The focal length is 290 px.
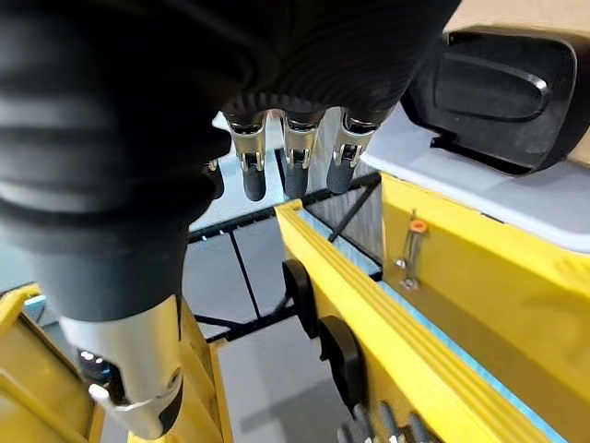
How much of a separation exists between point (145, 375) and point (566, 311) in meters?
0.703

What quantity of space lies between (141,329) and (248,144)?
10.9 cm

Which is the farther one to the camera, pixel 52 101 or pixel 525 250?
pixel 525 250

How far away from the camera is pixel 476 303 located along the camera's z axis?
691mm

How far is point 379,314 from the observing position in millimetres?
429

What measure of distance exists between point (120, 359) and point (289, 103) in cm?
7.7

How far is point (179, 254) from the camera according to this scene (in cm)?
6.4

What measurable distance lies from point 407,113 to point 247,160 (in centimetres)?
40.4

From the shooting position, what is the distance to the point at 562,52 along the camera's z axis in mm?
262

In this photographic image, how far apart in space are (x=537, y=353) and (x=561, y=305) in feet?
0.514

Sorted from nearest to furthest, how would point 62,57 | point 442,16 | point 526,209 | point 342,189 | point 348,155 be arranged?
point 62,57 < point 442,16 < point 348,155 < point 342,189 < point 526,209

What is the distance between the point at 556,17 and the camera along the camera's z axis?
25.8 centimetres

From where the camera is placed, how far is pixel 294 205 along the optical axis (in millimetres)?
761

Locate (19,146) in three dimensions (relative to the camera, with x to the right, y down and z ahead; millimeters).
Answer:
(-40, -14, 44)

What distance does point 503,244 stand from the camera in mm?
558

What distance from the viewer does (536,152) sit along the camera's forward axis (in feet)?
1.040

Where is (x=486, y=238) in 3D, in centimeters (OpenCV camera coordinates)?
(41.6, 0.4, 58.9)

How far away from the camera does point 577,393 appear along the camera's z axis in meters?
0.554

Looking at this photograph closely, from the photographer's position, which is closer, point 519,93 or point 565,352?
point 519,93

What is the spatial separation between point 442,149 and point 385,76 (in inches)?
16.28

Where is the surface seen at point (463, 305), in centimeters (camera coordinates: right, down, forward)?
(46.0, 17.2, 73.3)

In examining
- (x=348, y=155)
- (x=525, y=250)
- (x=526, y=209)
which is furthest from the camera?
(x=525, y=250)

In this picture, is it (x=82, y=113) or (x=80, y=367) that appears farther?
(x=80, y=367)
